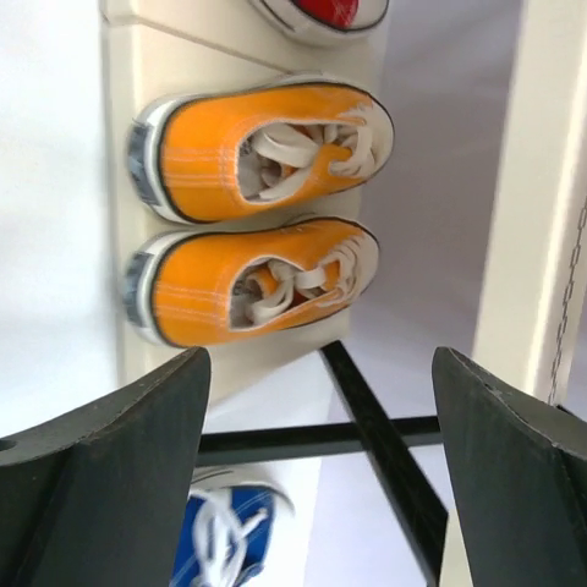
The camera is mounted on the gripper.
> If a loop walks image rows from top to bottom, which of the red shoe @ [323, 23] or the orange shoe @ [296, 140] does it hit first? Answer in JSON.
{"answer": "the red shoe"}
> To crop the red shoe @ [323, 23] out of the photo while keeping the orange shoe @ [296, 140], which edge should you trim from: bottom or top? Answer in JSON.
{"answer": "top"}
